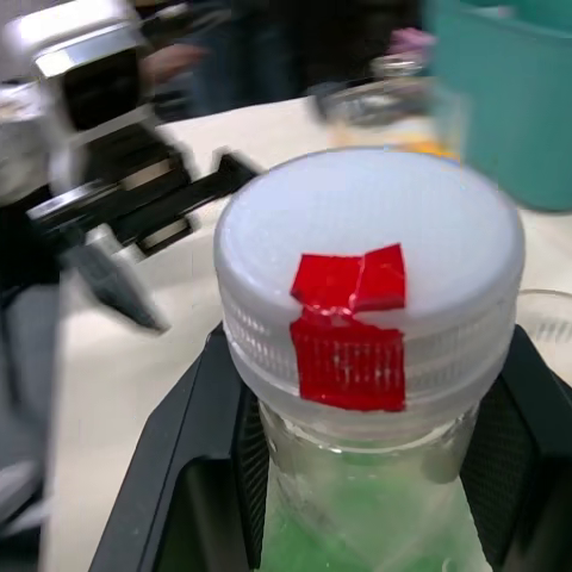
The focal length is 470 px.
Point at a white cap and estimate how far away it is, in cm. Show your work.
Location: (348, 201)
Endpoints: (221, 293), (516, 293)
Apparent size = 516 − 221 = 295 px
Real size ≈ 3.6 cm
Distance = focal length × real size / apparent size = 470 × 3.6 / 295 = 5.7 cm
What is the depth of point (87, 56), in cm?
18.0
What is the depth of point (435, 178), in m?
0.066
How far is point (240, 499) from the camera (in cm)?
6.2
